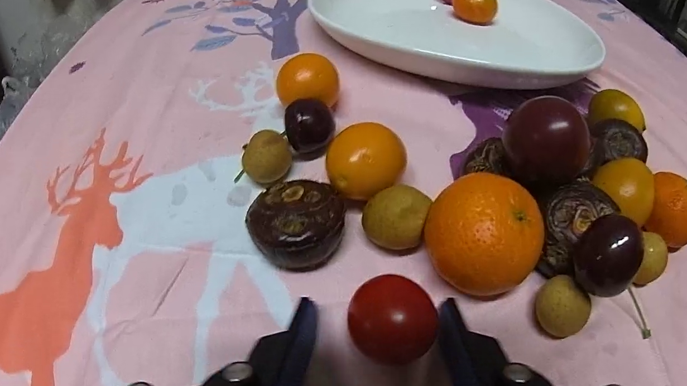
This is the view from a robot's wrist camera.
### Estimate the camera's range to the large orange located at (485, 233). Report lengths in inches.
4.2 inches

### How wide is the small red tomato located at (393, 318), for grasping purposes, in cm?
2.9 centimeters

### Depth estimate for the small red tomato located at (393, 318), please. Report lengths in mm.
103 millimeters

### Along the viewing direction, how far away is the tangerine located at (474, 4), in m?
0.256 meters

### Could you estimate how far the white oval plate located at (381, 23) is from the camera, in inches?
10.3 inches

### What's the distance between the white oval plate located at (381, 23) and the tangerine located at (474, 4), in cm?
8.8 centimeters

